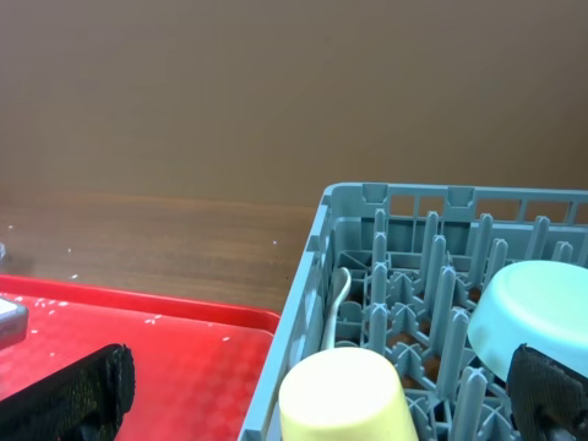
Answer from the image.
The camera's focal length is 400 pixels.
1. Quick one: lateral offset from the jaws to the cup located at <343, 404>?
With respect to the gripper tips, the lateral displacement of the cup located at <343, 404> is 1.0 cm right.
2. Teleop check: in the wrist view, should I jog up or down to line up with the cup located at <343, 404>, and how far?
From the hand camera's perspective, the cup located at <343, 404> is offset from the gripper centerline by 7.0 cm down.
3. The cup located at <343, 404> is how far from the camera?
Measured from the camera, the cup located at <343, 404> is 16.7 cm away.
